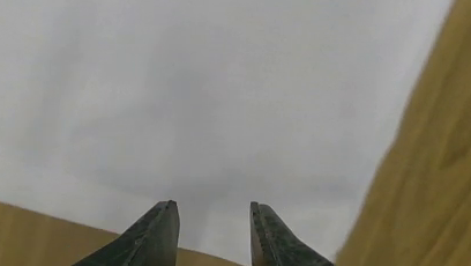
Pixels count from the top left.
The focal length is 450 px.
- Please find the distance between the white cloth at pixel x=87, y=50 and the gripper's fingertips. (Unit: centimeters)
- roughly 8.0 cm
